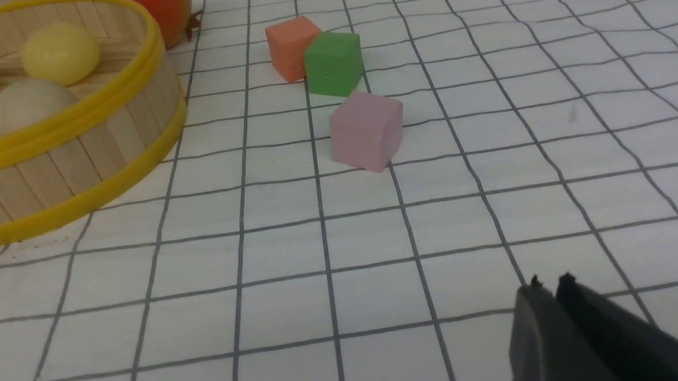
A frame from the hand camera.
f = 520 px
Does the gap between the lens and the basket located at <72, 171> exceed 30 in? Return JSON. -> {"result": false}
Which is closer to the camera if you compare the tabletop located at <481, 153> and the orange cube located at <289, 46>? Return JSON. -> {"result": "tabletop"}
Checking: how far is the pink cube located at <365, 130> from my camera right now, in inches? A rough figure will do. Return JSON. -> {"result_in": 12}
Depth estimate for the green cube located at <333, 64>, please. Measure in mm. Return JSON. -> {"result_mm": 382}
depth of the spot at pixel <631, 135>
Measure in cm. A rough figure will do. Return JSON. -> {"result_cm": 32}
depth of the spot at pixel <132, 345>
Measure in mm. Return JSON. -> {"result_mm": 258}
